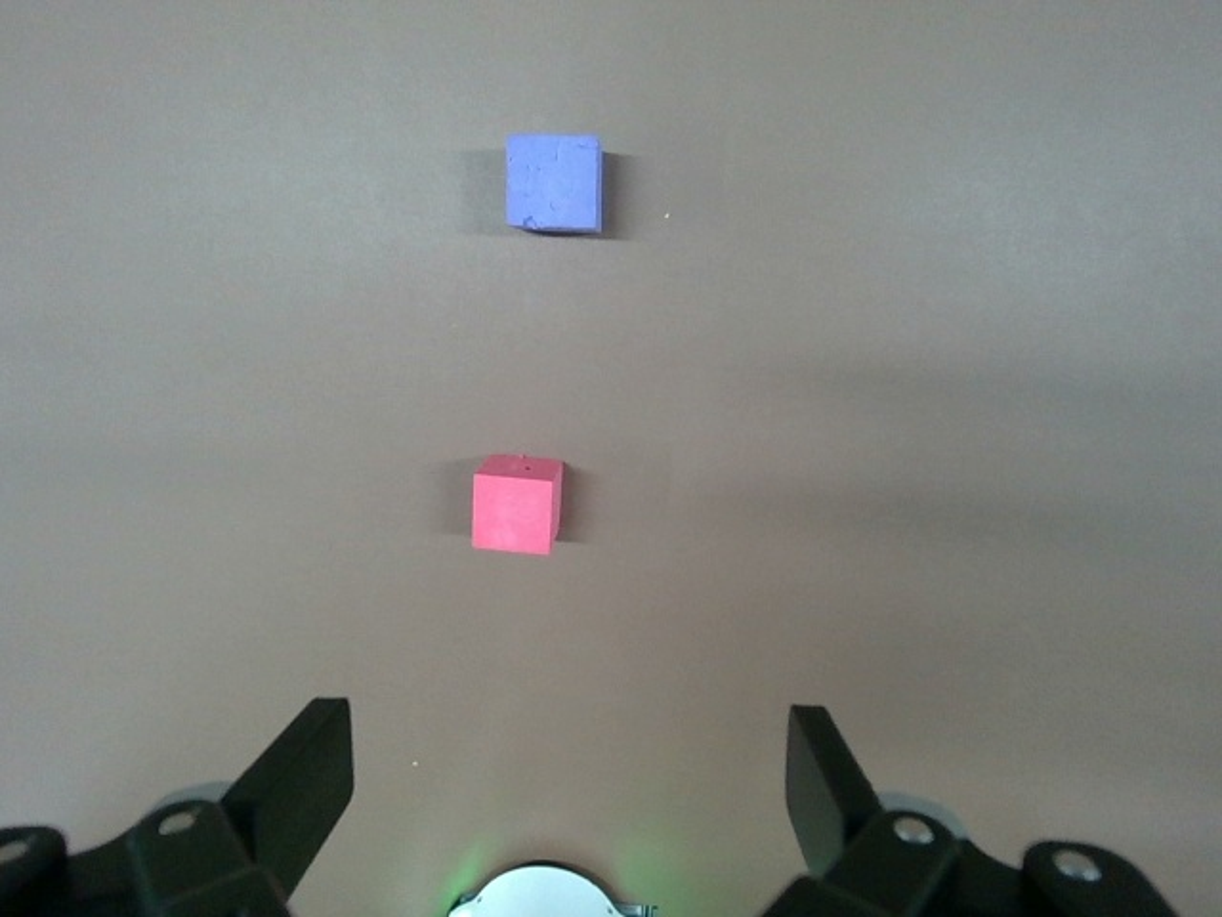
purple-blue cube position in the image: <554, 184>
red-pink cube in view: Yes.
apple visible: No.
